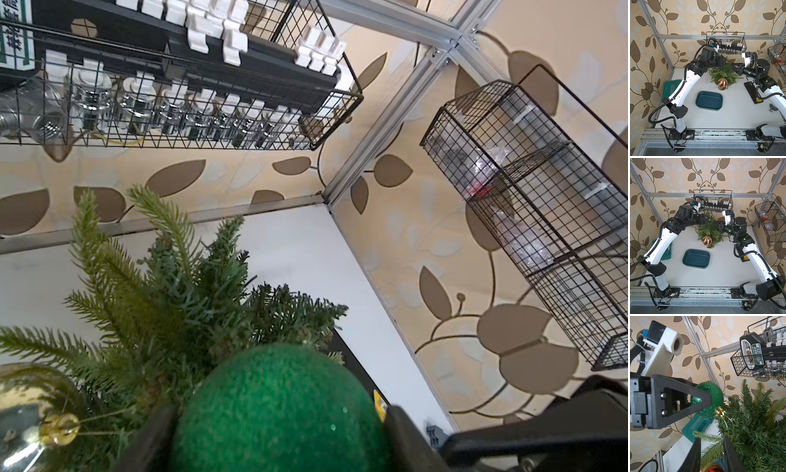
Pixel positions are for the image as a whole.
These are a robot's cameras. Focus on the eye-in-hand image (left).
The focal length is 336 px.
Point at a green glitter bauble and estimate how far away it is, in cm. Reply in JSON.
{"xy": [280, 433], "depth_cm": 6.9}
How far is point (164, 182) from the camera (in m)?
0.57
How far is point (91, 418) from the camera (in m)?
0.16
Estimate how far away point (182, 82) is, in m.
0.25
